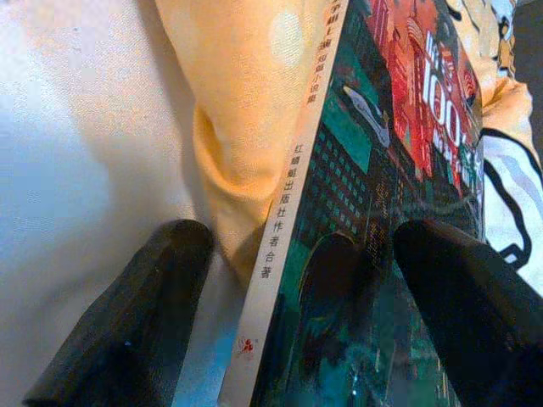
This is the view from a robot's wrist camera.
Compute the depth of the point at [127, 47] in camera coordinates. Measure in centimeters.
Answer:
Approximately 8.9 centimeters.
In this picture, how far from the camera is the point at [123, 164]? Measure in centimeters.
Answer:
Maybe 8.9 centimeters.
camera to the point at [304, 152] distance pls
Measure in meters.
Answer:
The depth is 0.090 meters.
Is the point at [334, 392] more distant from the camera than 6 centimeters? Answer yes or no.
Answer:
Yes.
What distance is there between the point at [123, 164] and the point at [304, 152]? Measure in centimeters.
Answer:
Best guess: 4.7 centimeters.
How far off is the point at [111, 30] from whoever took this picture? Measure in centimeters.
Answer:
It's 8.7 centimeters away.
